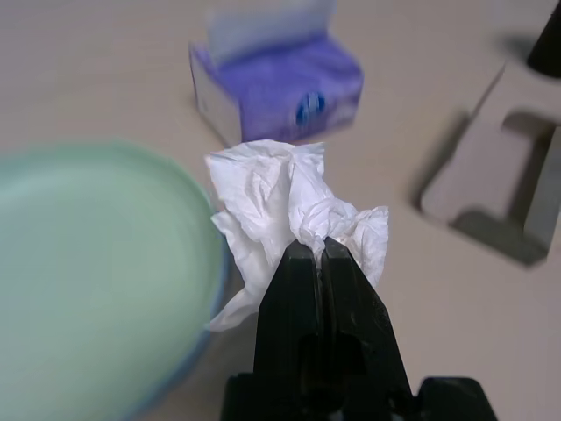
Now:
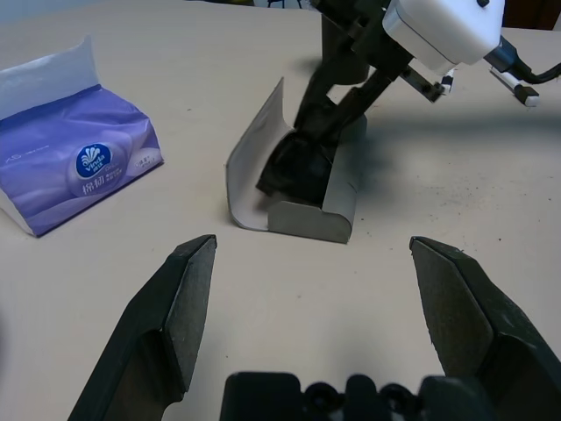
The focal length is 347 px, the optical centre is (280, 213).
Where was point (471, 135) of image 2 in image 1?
out of view
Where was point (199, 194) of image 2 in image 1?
[386, 164]
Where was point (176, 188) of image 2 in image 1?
[364, 150]
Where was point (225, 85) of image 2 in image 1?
[415, 45]
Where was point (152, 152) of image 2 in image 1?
[351, 107]
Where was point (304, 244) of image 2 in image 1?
[486, 252]
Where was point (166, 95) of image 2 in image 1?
[354, 40]
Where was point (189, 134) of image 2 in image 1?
[377, 94]
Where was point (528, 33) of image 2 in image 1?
out of view
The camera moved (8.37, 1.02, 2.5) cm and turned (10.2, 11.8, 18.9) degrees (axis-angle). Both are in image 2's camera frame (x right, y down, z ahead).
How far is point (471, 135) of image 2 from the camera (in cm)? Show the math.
Match in image 1: out of view, so can't triangulate
Depth by eye ≈ 32.7 cm
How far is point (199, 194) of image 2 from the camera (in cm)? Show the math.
Match in image 1: (386, 164)
Lens distortion: small
Without the rotation = (386, 164) rotated by (-10.2, -11.8, -18.9) degrees = (301, 207)
Shift in x = 301 - 199 = 102 px
Pixels from centre = 301 - 280 = 21 px
Depth = (focal length · move right - pixels from centre · move ahead) / shift = (347 · 8.37 - 21 · 2.5) / 102 = (2904.39 - 52.5) / 102 = 2851.89 / 102 = 28.0 cm
